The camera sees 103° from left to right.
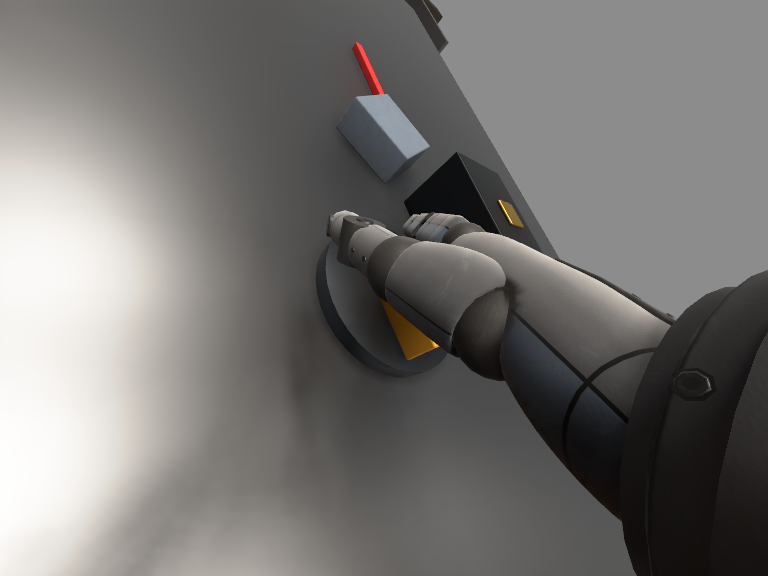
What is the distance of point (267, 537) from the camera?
0.442 ft

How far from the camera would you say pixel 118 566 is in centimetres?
10.5

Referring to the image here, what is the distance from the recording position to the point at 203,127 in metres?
0.217

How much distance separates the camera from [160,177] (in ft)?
0.589

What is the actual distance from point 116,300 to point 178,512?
9.3cm

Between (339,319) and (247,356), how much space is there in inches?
2.26

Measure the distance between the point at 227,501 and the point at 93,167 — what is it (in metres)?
0.176

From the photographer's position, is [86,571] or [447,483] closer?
[86,571]

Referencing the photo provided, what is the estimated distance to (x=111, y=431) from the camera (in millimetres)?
119

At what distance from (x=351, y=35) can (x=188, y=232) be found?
19.75 inches

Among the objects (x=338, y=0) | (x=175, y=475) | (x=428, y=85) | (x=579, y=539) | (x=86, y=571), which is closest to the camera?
(x=86, y=571)

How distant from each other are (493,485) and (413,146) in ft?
1.085

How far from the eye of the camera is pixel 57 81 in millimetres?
167

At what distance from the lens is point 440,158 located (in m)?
0.501

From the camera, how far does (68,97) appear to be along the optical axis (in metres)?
0.167

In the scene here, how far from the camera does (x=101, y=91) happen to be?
7.11 inches

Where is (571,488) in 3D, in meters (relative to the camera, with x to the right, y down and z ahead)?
(0.185, 0.197, 0.303)

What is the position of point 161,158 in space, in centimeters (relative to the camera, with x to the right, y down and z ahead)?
(-13.4, -7.8, 18.5)

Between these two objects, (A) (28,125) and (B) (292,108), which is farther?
(B) (292,108)

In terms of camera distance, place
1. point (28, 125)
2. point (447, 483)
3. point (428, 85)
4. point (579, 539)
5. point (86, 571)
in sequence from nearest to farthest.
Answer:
1. point (86, 571)
2. point (28, 125)
3. point (447, 483)
4. point (579, 539)
5. point (428, 85)

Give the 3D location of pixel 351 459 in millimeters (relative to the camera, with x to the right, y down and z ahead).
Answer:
(-18, 97, 175)

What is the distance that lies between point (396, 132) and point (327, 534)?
341mm

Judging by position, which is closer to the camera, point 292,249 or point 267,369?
point 267,369
